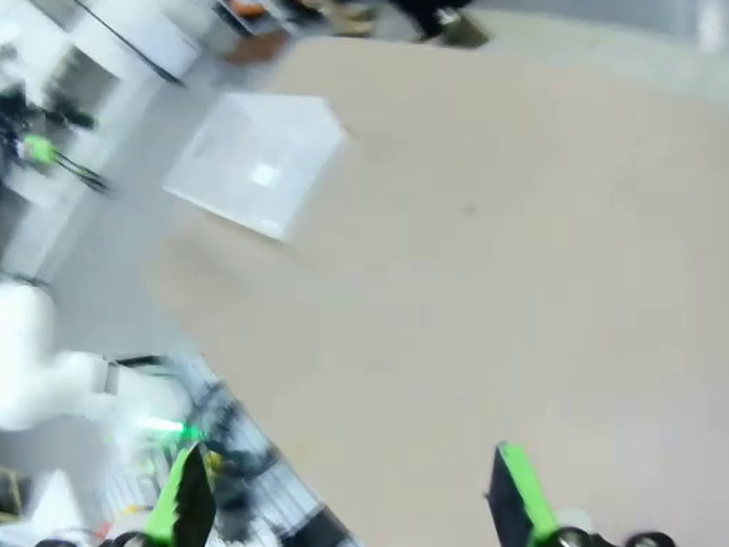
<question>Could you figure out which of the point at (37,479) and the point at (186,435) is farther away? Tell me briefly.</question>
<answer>It's the point at (37,479).</answer>
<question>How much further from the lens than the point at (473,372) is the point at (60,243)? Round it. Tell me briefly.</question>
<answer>The point at (60,243) sits 316 cm further back.</answer>
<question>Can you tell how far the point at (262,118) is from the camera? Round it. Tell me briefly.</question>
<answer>Close to 89 cm.</answer>
